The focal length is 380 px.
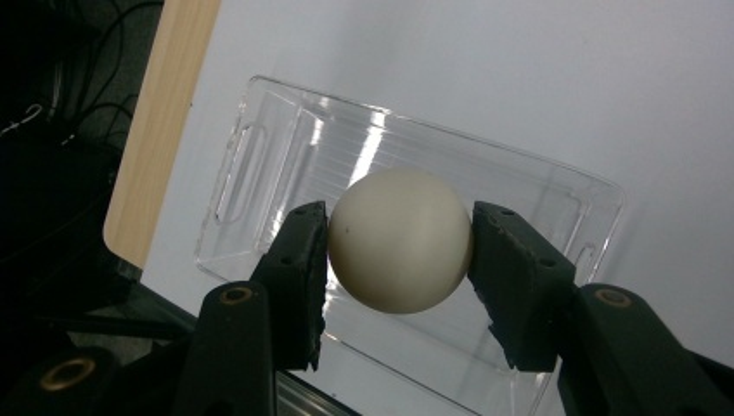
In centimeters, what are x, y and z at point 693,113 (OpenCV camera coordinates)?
(22.2, -6.3, 25.1)

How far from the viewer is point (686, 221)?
25.3 centimetres

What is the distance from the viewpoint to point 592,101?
0.269 metres

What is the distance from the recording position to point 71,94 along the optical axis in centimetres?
138.0

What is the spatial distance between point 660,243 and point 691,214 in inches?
1.06

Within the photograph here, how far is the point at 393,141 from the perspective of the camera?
12.41 inches

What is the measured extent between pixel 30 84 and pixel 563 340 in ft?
5.670

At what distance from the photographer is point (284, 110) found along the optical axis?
34.8 cm

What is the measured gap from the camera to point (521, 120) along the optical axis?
28.4 centimetres

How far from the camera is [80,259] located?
112.8 centimetres

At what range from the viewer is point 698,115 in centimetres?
25.0

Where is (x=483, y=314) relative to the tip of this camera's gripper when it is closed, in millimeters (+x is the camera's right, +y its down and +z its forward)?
(83, 78, 183)

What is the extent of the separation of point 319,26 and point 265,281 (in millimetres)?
317

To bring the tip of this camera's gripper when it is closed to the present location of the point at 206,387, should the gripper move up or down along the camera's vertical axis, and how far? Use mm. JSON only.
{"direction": "down", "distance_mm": 17}

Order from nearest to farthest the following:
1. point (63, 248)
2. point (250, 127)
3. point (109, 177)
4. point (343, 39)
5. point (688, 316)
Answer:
point (688, 316)
point (343, 39)
point (250, 127)
point (63, 248)
point (109, 177)

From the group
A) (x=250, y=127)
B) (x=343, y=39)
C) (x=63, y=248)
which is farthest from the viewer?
(x=63, y=248)

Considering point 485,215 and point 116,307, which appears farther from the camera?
point 116,307

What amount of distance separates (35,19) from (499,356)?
1.433 m

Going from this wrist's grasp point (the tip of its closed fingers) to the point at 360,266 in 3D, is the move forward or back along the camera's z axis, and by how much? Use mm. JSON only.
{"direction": "back", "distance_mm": 18}

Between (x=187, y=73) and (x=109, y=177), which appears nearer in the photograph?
(x=187, y=73)

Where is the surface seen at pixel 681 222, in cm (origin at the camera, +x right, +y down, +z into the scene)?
(21.6, 1.1, 25.4)

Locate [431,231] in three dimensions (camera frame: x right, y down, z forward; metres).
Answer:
(0.016, 0.006, 0.093)

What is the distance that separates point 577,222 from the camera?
0.274 meters

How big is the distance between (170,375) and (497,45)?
0.304m

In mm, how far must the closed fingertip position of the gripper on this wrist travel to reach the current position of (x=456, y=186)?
199

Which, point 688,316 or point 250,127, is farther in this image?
point 250,127

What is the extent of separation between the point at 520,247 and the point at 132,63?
1560mm
